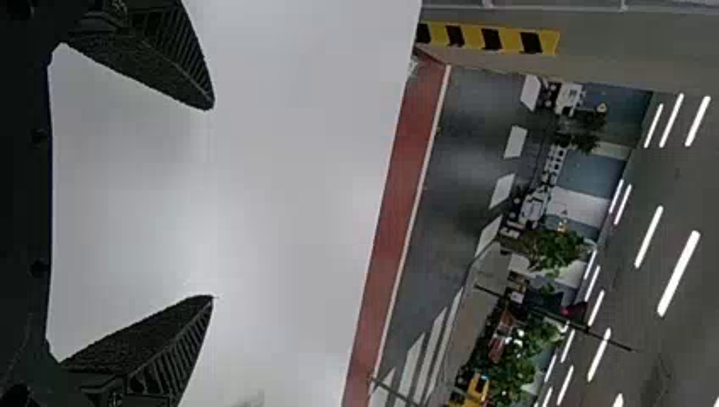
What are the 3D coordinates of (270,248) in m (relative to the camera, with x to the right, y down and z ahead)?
(-0.085, 0.044, 0.350)

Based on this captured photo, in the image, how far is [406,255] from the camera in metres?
3.26

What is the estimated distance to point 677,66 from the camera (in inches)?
61.27

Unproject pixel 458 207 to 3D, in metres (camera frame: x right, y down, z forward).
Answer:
(1.195, 0.069, 4.434)

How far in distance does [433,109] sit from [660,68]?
144.1 centimetres

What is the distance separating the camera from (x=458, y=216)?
454.5cm

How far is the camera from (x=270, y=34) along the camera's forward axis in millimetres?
276

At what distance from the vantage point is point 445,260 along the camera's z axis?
461.2cm

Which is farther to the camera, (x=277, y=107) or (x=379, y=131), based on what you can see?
(x=379, y=131)

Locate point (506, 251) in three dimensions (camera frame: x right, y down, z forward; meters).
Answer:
(3.458, 1.177, 8.651)

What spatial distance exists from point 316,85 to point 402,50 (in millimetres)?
164

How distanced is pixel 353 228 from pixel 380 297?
2728mm

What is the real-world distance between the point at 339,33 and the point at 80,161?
9.43 inches

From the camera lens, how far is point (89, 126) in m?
0.19

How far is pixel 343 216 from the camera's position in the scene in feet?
1.47

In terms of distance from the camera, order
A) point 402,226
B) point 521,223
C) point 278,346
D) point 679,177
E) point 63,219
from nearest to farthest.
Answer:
point 63,219
point 278,346
point 402,226
point 679,177
point 521,223

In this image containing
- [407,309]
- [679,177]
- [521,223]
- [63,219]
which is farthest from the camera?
[521,223]

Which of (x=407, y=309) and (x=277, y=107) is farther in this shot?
(x=407, y=309)

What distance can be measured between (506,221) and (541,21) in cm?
778.8

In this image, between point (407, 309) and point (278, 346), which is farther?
point (407, 309)

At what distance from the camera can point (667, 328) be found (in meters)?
4.74

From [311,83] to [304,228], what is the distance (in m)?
0.15

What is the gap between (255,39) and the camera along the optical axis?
0.27 meters
